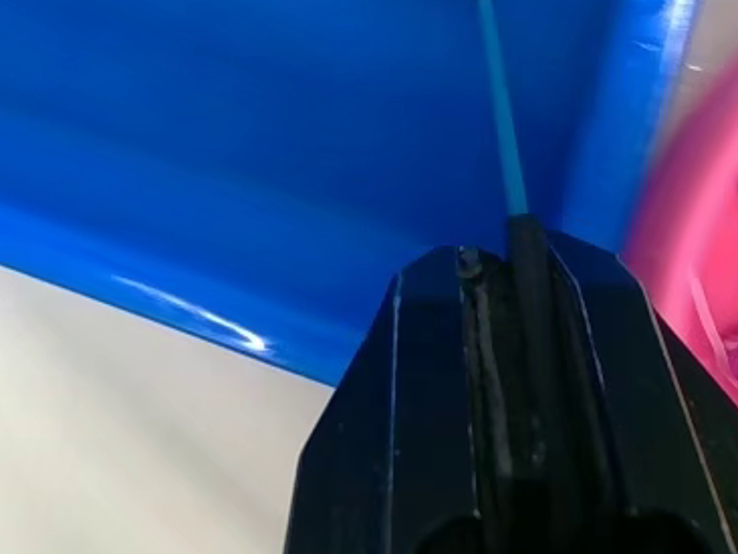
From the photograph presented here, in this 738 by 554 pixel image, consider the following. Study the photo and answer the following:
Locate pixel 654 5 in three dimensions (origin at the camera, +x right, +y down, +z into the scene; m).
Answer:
(0.038, -0.036, 0.099)

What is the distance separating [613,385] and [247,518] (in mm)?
170

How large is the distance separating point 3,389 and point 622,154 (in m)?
0.192

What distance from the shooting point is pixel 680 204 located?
0.095 meters

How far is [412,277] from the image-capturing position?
79 millimetres

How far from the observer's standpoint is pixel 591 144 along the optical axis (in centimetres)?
10.5

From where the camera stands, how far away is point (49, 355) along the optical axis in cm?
22.1

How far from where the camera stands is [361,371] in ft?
0.224

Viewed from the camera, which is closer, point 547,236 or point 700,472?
point 700,472

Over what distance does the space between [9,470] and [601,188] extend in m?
0.201

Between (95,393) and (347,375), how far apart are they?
0.168m

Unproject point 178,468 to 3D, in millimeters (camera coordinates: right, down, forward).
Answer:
(-49, 50, 219)

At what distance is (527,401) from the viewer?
2.58 inches

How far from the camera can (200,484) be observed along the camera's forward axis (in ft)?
0.716

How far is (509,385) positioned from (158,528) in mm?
181

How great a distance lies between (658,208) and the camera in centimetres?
9.9

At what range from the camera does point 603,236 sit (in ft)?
0.355

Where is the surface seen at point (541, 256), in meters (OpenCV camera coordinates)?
(0.017, -0.002, 0.078)

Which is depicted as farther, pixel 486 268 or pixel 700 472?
pixel 486 268
